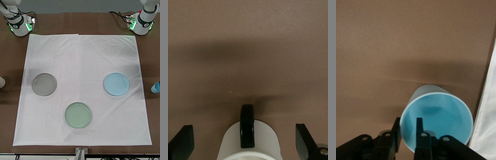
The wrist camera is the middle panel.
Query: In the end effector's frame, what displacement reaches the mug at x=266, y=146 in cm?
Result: Right 2.4 centimetres, then down 4.6 centimetres, then forward 4.1 centimetres
